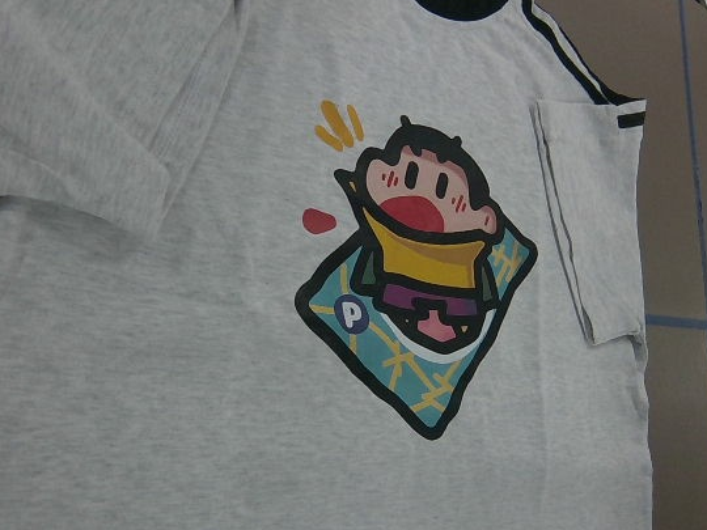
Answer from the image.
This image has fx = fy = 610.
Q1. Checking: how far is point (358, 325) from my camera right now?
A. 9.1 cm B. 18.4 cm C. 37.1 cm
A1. C. 37.1 cm

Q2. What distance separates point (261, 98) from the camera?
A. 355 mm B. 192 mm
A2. A. 355 mm

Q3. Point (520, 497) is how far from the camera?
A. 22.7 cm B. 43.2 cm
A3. B. 43.2 cm

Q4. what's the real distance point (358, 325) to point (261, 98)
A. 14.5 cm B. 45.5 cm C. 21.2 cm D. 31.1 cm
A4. A. 14.5 cm

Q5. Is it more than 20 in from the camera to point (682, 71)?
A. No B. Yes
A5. B. Yes

